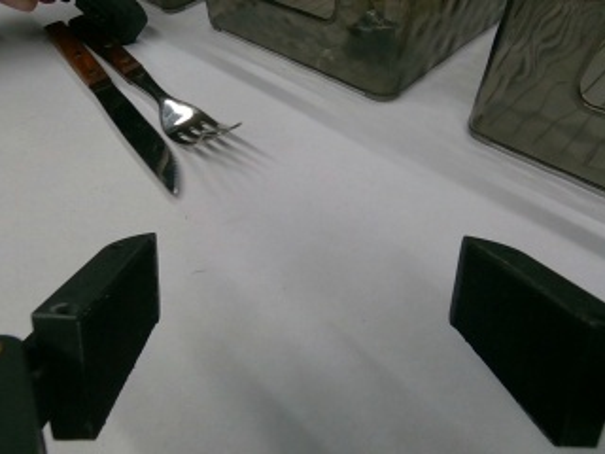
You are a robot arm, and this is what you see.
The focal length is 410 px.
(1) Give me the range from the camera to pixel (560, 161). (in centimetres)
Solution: 17.5 centimetres
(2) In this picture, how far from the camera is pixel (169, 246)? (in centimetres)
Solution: 16.0 centimetres
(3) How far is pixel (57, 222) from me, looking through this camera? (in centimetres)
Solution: 17.0 centimetres
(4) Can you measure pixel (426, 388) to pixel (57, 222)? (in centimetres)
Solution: 15.8 centimetres
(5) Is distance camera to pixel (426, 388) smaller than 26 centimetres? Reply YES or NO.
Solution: YES
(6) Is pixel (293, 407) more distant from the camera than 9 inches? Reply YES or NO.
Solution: NO
